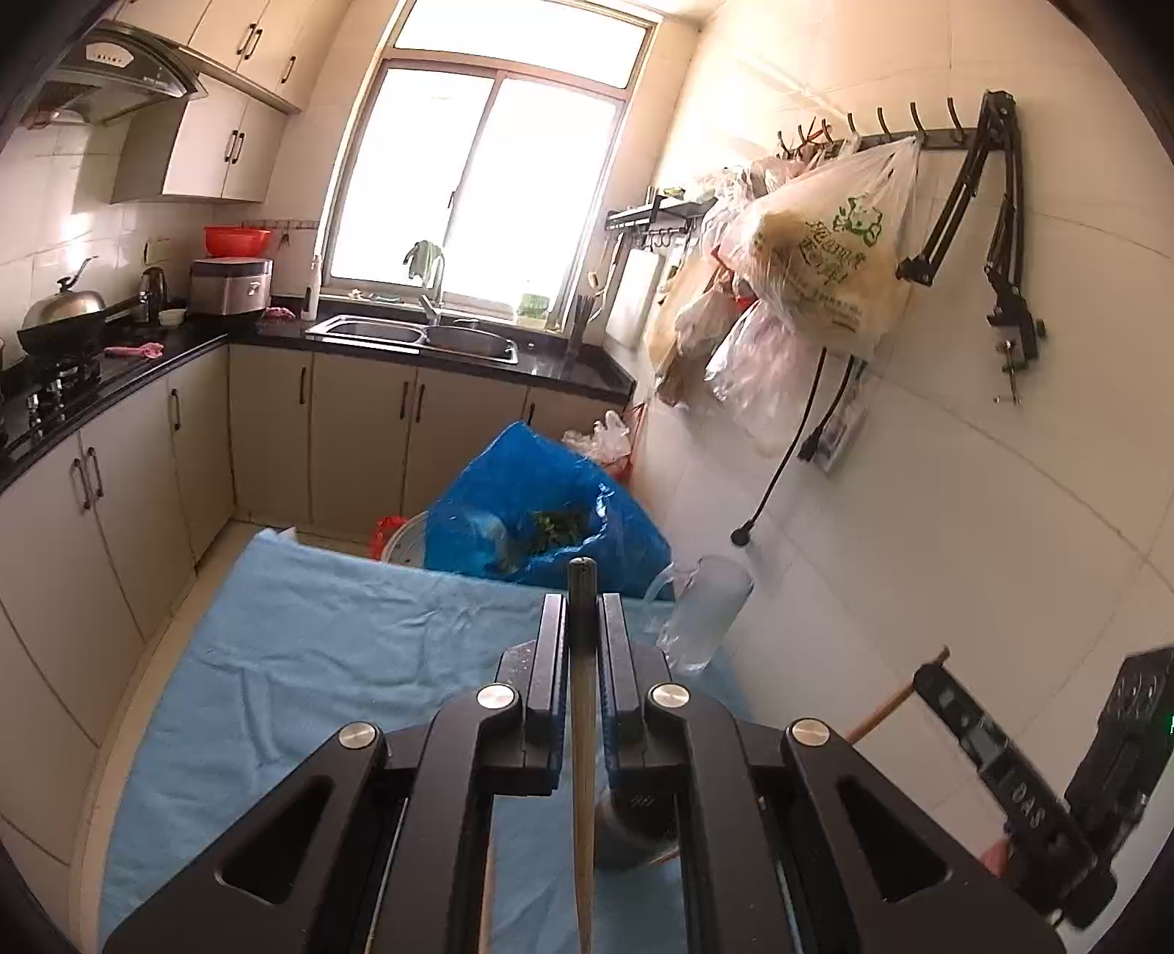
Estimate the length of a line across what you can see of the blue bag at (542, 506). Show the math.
Actual size ≈ 42.0 cm
Edge pixels: (443, 491), (656, 525)
Size in pixels = √((656 − 443)² + (525 − 491)²) = 216 px
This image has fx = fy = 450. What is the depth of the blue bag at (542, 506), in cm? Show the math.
Distance from the camera = focal length × actual size / size in pixels = 450 × 42.0 / 216 = 87.5 cm
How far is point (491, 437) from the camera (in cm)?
149.8
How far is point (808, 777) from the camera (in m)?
0.055
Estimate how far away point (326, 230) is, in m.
1.498
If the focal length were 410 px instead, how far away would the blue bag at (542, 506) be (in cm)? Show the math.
Distance from the camera = focal length × actual size / size in pixels = 410 × 42.0 / 216 = 79.7 cm
